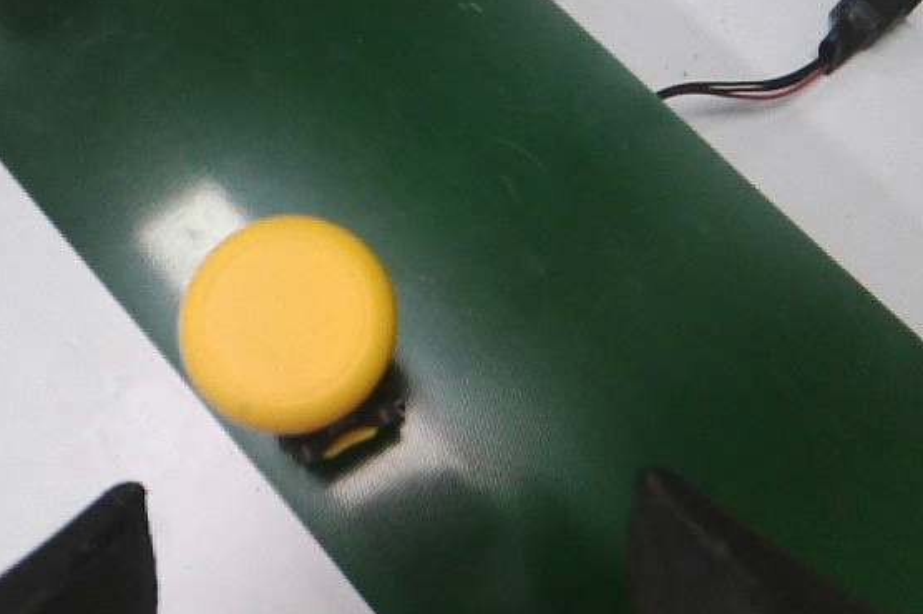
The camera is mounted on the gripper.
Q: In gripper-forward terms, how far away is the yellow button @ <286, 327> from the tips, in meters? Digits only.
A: 0.040
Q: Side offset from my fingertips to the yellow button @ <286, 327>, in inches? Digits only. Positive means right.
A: -0.8
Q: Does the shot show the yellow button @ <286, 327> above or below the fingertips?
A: above
